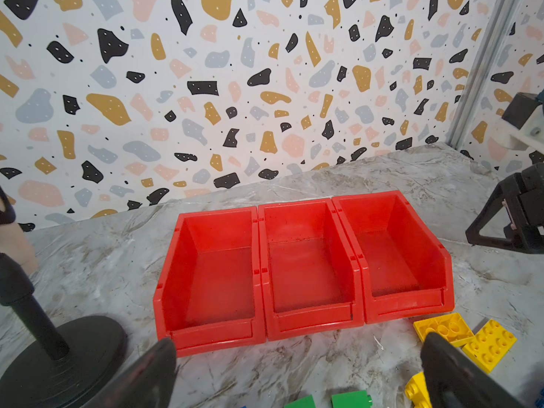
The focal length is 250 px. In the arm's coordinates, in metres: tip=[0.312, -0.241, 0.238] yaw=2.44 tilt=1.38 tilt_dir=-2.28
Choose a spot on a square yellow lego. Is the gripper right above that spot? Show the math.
Square yellow lego: pixel (417, 391)
Where the gripper would land: below the picture
Offset right in the picture ≈ 0.128 m
Offset up in the picture ≈ 0.052 m
Picture right, in the arm's axes = (cos(yaw), sin(yaw)) = (cos(2.44), sin(2.44)) = (-0.764, 0.645)
Picture up, in the arm's axes = (-sin(yaw), cos(yaw)) = (-0.645, -0.764)
Move = offset right × picture right + offset up × picture up = 0.128 × (-0.764, 0.645) + 0.052 × (-0.645, -0.764) = (-0.131, 0.043) m
Target = tip + move = (0.312, -0.241) + (-0.131, 0.043) = (0.181, -0.198) m
Distance to move = √((-0.131)² + 0.043²) = 0.138 m
Lined up (within 0.02 m)? 0.138 ≥ 0.02, so no
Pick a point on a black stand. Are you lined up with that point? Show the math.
Black stand: pixel (61, 370)
Where the gripper would land: below the picture
Offset right in the picture ≈ -0.254 m
Offset up in the picture ≈ 0.075 m
Picture right, in the arm's axes = (cos(yaw), sin(yaw)) = (cos(2.44), sin(2.44)) = (-0.764, 0.645)
Picture up, in the arm's axes = (-sin(yaw), cos(yaw)) = (-0.645, -0.764)
Move = offset right × picture right + offset up × picture up = -0.254 × (-0.764, 0.645) + 0.075 × (-0.645, -0.764) = (0.146, -0.221) m
Target = tip + move = (0.312, -0.241) + (0.146, -0.221) = (0.458, -0.462) m
Distance to move = √(0.146² + (-0.221)²) = 0.265 m
Lined up (within 0.02 m)? 0.265 ≥ 0.02, so no
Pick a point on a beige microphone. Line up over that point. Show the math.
Beige microphone: pixel (9, 237)
Where the gripper would land: below the picture
Offset right in the picture ≈ -0.270 m
Offset up in the picture ≈ 0.133 m
Picture right, in the arm's axes = (cos(yaw), sin(yaw)) = (cos(2.44), sin(2.44)) = (-0.764, 0.645)
Picture up, in the arm's axes = (-sin(yaw), cos(yaw)) = (-0.645, -0.764)
Move = offset right × picture right + offset up × picture up = -0.270 × (-0.764, 0.645) + 0.133 × (-0.645, -0.764) = (0.120, -0.276) m
Target = tip + move = (0.312, -0.241) + (0.120, -0.276) = (0.432, -0.517) m
Distance to move = √(0.120² + (-0.276)²) = 0.301 m
Lined up to begin with (within 0.02 m)? 0.301 ≥ 0.02, so no
